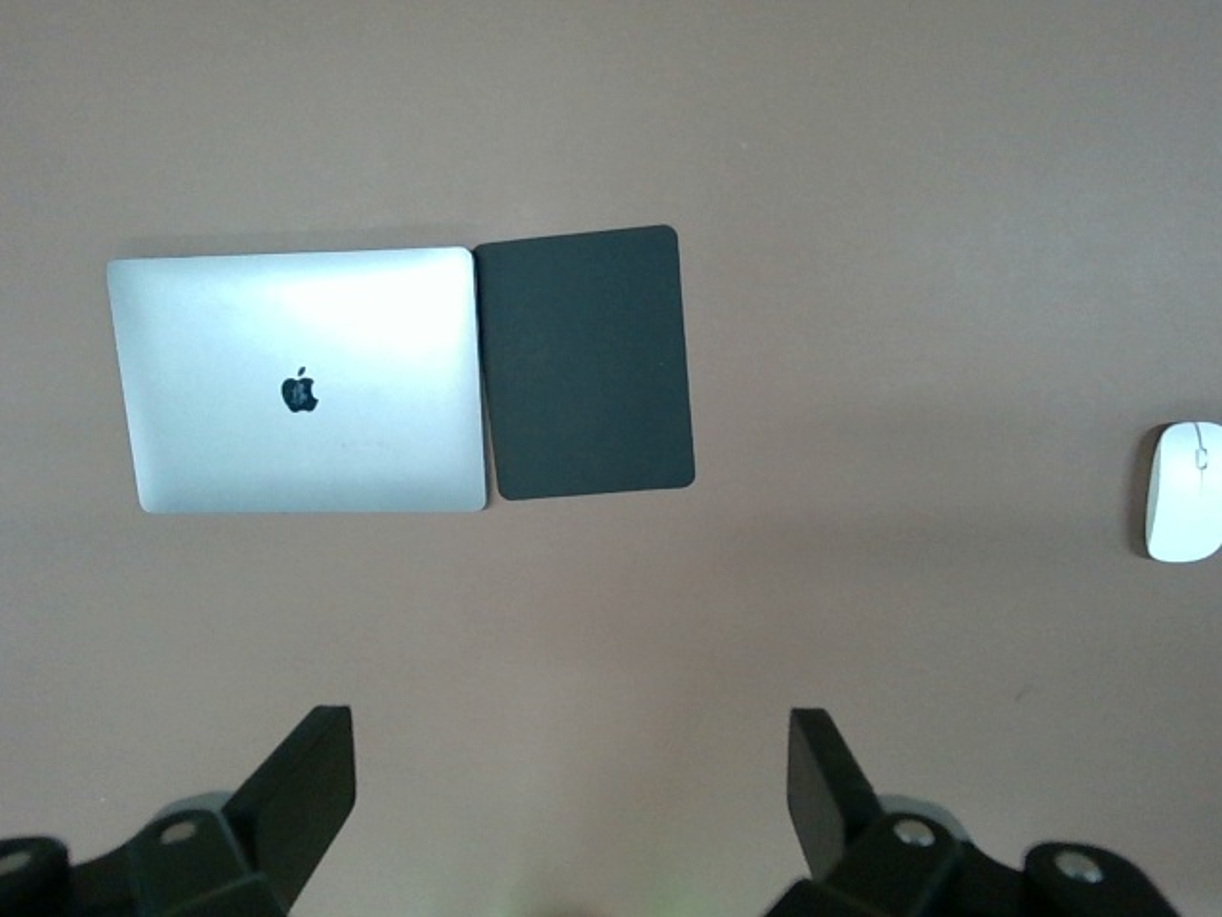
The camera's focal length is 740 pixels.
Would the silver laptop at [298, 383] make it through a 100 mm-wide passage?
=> no
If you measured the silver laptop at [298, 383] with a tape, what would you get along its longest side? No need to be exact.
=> 302 mm.
